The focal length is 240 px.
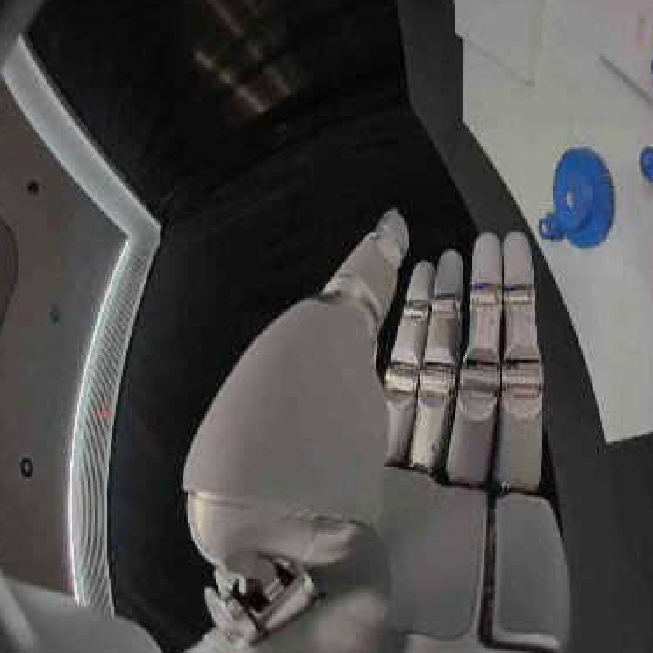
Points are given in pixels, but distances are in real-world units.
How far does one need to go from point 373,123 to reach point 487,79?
935 millimetres

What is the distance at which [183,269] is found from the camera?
1.217m

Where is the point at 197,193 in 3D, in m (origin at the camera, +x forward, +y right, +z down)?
(1.373, -0.856, -0.679)

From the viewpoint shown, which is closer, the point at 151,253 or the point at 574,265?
the point at 574,265

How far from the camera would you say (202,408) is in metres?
0.870

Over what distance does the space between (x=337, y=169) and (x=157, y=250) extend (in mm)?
1370

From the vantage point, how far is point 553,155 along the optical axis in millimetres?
128

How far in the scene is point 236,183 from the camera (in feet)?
4.080

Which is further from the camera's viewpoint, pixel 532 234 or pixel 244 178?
pixel 244 178

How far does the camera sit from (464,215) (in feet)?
2.182

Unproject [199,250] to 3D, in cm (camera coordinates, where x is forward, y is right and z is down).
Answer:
(119.8, -69.7, -32.7)

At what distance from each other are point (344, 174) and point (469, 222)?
52.4cm

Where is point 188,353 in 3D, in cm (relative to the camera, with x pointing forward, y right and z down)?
(99.8, -62.5, 9.6)

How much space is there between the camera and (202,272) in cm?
111.7

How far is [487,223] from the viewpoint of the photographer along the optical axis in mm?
315

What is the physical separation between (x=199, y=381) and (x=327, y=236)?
0.695 meters

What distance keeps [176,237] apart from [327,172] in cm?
106.5

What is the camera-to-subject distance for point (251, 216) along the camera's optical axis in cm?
107.8

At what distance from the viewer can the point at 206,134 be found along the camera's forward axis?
1090mm

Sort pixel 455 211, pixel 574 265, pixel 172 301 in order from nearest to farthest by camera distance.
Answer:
pixel 574 265
pixel 455 211
pixel 172 301

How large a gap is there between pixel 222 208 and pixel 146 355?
783mm

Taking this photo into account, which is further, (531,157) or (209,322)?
(209,322)

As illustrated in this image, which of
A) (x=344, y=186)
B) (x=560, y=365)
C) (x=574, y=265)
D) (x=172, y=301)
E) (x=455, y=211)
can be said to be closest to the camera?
(x=574, y=265)
